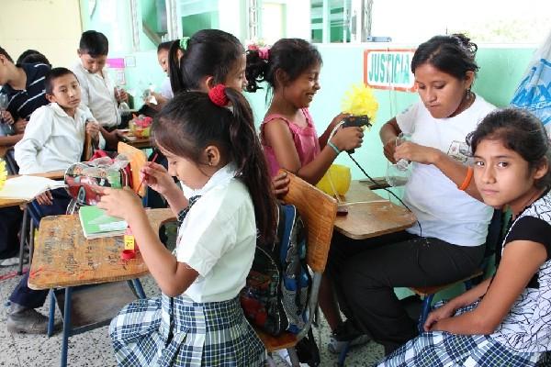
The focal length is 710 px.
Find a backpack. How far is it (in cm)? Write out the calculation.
Location: (279, 278)
Edge pixels: (271, 334), (291, 205)
Span in pixels = √((291 - 271)² + (334 - 205)²) = 131 px
True span ≈ 36.9 cm
Depth = focal length × true span / span in pixels = 710 × 36.9 / 131 = 200.0 cm
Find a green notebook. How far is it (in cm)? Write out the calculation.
Location: (100, 223)
Edge pixels: (78, 215), (125, 230)
Span in pixels = √((125 - 78)² + (230 - 215)²) = 49 px
True span ≈ 15.3 cm
Depth = focal length × true span / span in pixels = 710 × 15.3 / 49 = 221.7 cm
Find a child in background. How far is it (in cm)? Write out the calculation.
Location: (45, 156)
Edge pixels: (23, 332), (67, 70)
Span in pixels = √((67 - 23)² + (332 - 70)²) = 266 px
True span ≈ 117.5 cm
Depth = focal length × true span / span in pixels = 710 × 117.5 / 266 = 313.6 cm
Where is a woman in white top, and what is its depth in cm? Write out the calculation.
Location: (424, 197)
Edge pixels: (377, 340), (468, 40)
Span in pixels = √((468 - 377)² + (340 - 40)²) = 313 px
True span ≈ 97.8 cm
Depth = focal length × true span / span in pixels = 710 × 97.8 / 313 = 221.8 cm
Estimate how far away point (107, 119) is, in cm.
430.4
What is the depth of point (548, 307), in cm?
180.2
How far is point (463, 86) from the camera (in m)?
2.172
